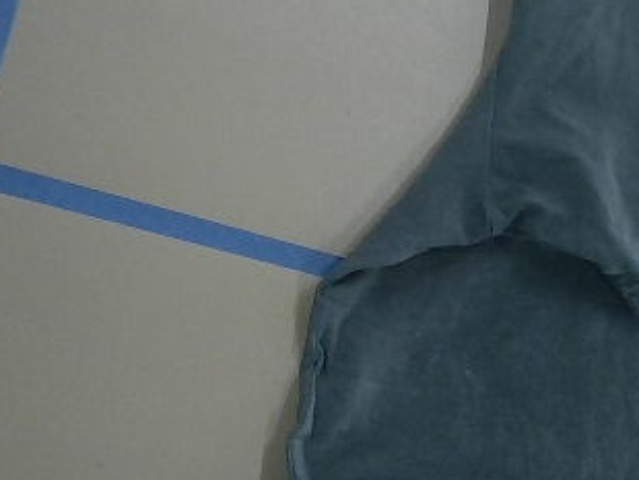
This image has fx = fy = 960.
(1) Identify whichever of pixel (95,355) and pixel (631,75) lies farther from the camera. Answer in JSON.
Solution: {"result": "pixel (631,75)"}
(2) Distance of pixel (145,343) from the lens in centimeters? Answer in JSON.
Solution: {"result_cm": 34}
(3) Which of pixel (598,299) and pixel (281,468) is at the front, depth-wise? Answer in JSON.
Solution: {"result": "pixel (281,468)"}
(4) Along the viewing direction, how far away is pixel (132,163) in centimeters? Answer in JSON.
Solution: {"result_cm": 36}
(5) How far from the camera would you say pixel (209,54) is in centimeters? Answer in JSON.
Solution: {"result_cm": 38}
